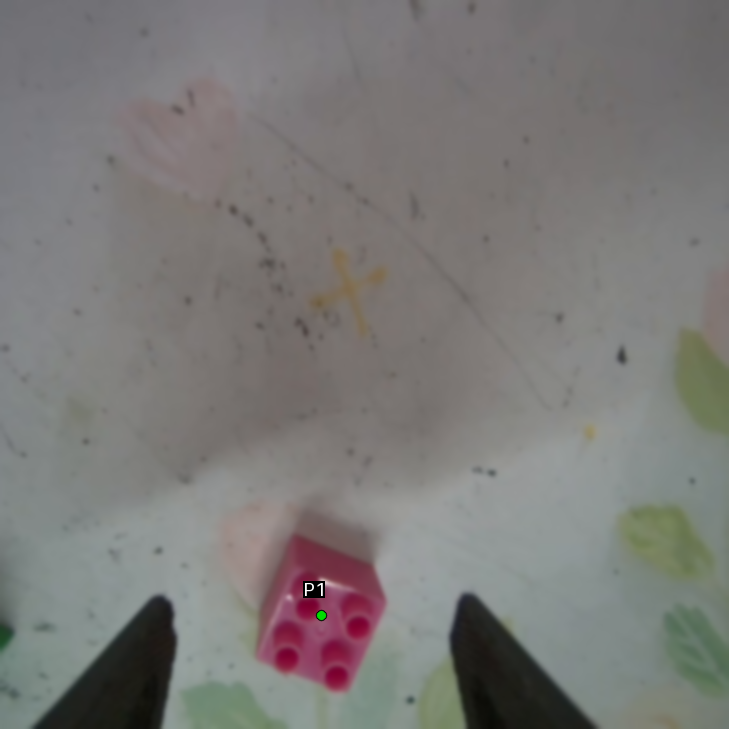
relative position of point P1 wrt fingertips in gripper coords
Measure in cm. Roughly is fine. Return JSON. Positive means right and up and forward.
{"right_cm": 0, "up_cm": -3, "forward_cm": 2}

